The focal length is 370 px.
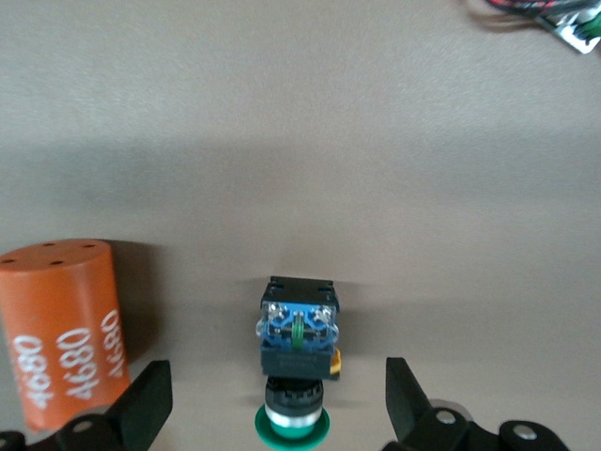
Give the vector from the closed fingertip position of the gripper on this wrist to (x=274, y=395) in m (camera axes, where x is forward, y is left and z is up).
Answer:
(0.008, 0.003, -0.016)

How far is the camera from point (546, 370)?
0.193 metres

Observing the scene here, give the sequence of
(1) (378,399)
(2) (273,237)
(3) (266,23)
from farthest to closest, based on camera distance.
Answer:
(1) (378,399)
(2) (273,237)
(3) (266,23)

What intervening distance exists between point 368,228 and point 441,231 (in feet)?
0.116

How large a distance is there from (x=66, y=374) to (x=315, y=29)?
0.184 meters

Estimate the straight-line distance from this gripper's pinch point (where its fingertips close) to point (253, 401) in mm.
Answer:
58

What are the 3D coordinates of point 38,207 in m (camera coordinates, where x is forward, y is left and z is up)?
(0.178, 0.131, 0.011)

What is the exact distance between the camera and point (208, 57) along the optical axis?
0.157 meters

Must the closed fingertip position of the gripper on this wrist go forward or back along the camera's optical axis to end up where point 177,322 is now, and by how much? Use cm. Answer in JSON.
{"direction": "forward", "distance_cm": 2.9}

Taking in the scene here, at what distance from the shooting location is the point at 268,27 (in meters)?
0.153

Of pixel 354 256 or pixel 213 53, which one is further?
pixel 354 256

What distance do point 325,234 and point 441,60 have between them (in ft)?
0.301

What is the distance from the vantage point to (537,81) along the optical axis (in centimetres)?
15.5

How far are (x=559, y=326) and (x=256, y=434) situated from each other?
0.578 ft

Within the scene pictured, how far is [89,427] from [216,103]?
12.9cm

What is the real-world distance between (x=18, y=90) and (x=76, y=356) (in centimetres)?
12.2

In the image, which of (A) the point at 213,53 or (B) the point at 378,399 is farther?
(B) the point at 378,399

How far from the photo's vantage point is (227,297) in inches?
7.42

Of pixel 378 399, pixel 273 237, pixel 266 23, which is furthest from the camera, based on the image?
pixel 378 399

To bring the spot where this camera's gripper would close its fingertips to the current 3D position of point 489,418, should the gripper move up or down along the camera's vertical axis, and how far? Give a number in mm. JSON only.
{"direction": "down", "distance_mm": 44}

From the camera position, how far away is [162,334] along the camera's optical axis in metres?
0.196

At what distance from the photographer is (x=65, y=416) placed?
6.38 inches

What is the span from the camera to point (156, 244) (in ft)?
0.596

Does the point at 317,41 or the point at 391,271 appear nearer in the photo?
the point at 317,41

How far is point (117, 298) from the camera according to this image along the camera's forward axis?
17.9cm

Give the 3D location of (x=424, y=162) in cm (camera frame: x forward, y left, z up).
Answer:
(16.6, -5.6, 3.1)

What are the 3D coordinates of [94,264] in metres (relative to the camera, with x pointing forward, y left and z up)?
(0.160, 0.092, -0.015)
